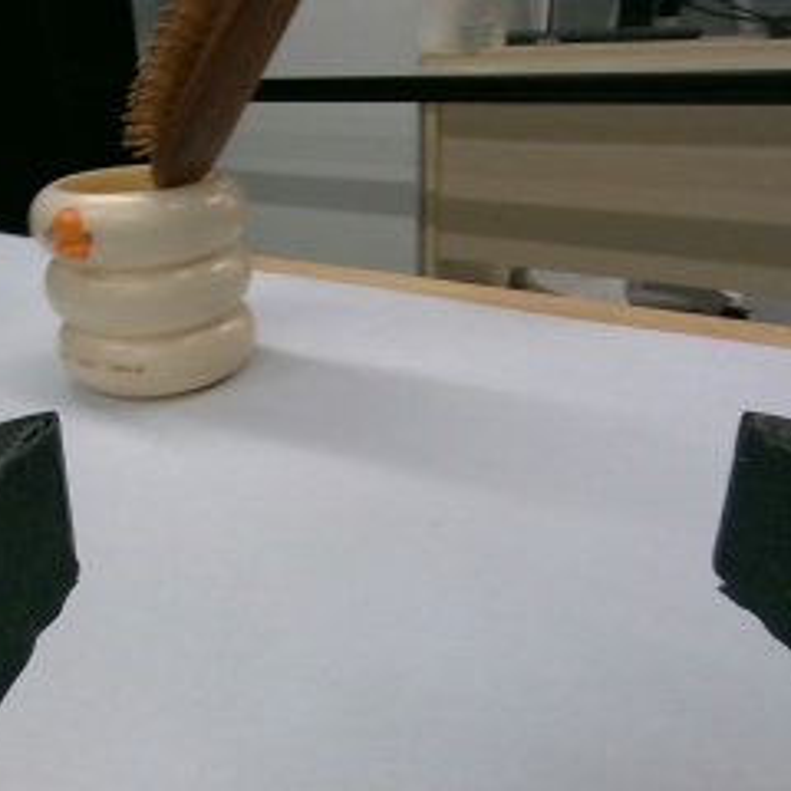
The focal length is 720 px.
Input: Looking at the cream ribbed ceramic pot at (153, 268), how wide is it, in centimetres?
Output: about 9 centimetres
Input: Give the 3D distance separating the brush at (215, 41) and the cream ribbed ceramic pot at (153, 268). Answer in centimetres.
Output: about 10 centimetres
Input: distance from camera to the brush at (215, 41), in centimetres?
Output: about 28 centimetres
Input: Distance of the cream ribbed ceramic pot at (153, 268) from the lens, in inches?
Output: about 13 inches
